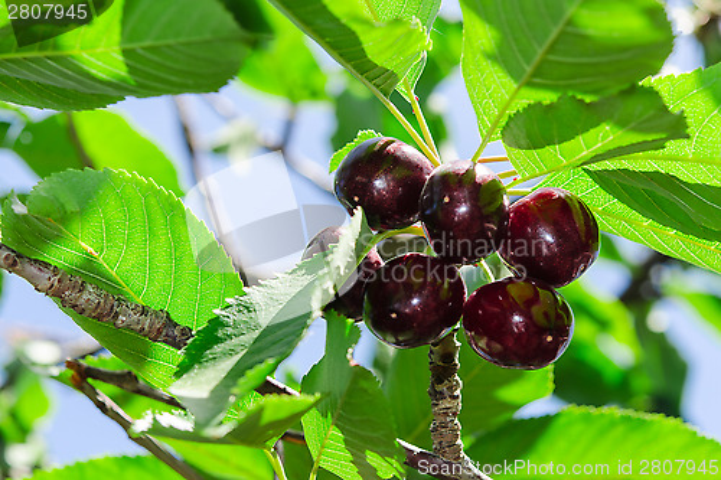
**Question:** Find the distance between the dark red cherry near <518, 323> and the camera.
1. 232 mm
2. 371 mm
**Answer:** 1

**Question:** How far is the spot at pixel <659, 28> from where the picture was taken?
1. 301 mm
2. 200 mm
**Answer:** 2

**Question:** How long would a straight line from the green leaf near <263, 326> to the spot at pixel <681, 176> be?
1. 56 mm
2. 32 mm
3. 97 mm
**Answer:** 3

